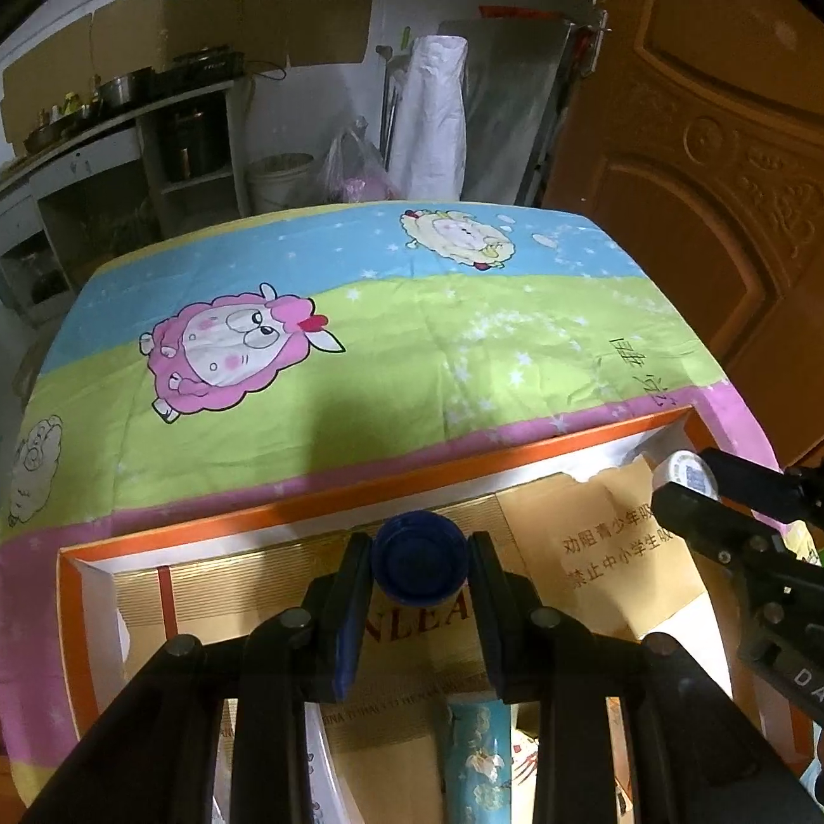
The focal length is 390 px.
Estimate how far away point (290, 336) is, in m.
0.209
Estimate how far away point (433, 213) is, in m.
0.310
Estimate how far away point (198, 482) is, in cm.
15.7
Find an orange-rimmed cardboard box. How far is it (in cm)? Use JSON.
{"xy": [280, 544], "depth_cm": 14.4}
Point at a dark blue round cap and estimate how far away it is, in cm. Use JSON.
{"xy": [418, 553], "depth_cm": 11.8}
